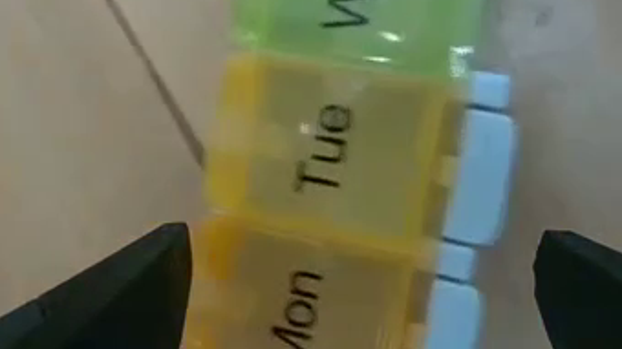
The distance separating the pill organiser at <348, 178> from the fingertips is 0.6 inches.
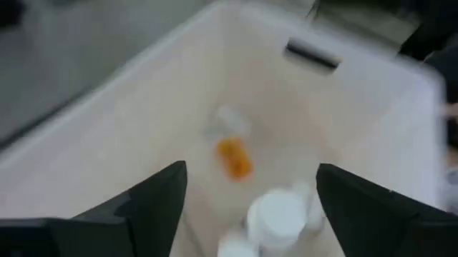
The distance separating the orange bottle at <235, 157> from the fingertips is 11.3 inches.
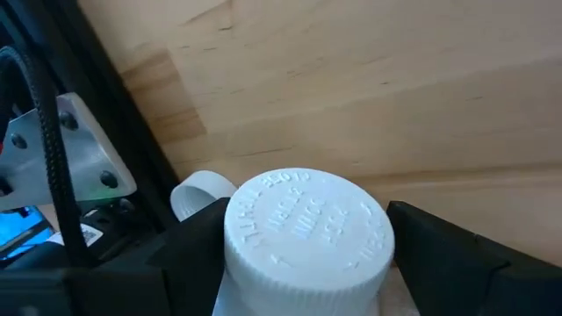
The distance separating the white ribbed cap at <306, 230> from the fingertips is 1.0 inches.
